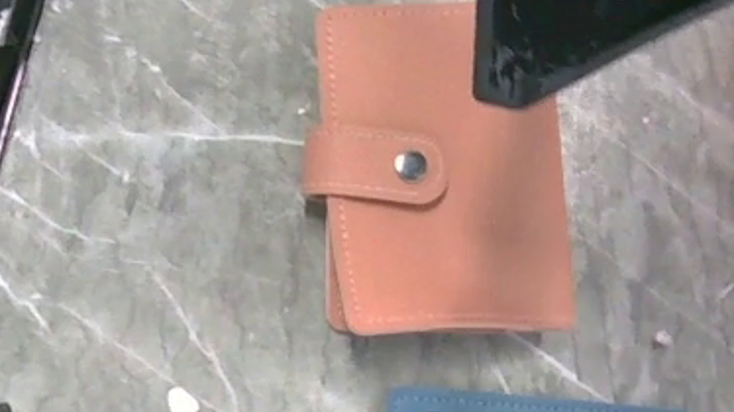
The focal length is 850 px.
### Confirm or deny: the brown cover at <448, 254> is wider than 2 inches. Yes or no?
Yes.

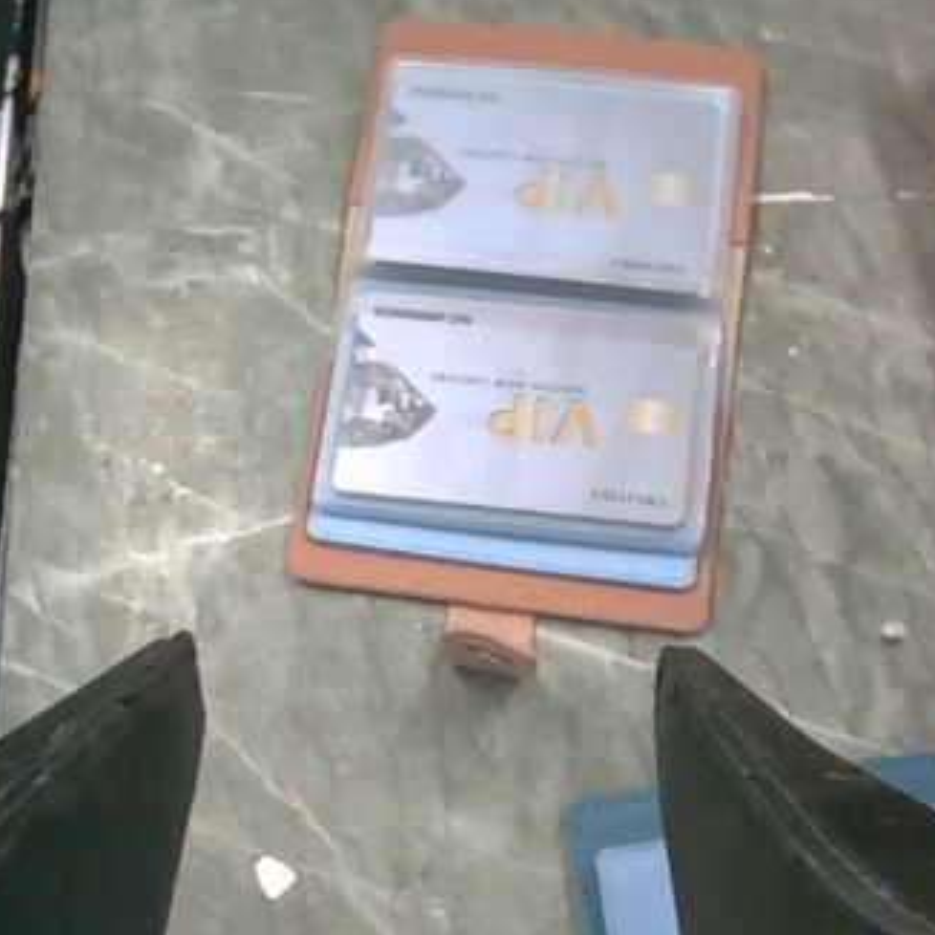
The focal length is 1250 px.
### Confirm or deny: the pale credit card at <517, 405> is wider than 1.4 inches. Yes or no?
Yes.

